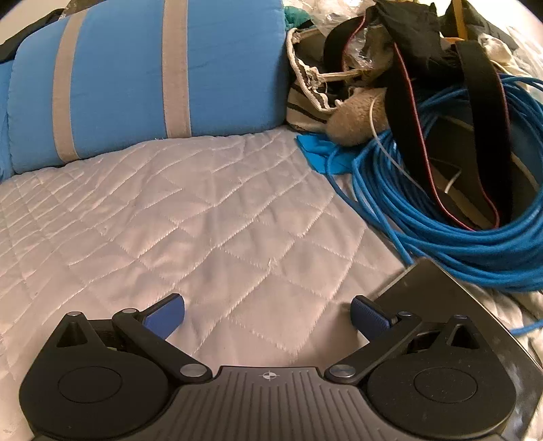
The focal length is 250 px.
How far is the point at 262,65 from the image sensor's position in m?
0.34

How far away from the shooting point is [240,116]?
0.37 m

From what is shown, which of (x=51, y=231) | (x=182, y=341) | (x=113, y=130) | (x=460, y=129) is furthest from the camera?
(x=113, y=130)

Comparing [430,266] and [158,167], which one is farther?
[158,167]

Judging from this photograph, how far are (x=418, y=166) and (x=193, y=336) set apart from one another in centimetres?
23.7

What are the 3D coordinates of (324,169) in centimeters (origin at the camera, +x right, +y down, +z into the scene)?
(6.4, -8.0, 29.0)

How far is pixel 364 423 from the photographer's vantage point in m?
0.04

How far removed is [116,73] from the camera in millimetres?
287

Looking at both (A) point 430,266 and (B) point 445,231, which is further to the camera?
(B) point 445,231

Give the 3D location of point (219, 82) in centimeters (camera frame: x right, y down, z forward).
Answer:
(-7.7, -23.8, 33.5)

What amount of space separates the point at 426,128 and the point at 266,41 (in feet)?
0.91

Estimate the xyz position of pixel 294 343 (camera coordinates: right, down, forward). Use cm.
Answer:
(1.3, 5.5, 12.5)

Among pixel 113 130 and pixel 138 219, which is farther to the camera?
pixel 113 130

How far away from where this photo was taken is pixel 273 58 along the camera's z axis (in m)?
0.33

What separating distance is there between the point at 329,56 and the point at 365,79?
65 millimetres

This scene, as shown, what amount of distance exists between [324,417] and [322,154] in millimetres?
314

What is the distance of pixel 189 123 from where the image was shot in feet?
1.17

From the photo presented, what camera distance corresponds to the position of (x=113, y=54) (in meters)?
0.27

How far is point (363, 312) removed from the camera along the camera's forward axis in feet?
0.38

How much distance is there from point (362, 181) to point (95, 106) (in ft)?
1.36

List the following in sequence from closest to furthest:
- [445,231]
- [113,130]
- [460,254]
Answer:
[460,254], [445,231], [113,130]

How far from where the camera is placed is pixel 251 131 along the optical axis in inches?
15.28

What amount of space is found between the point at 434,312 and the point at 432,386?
0.334ft
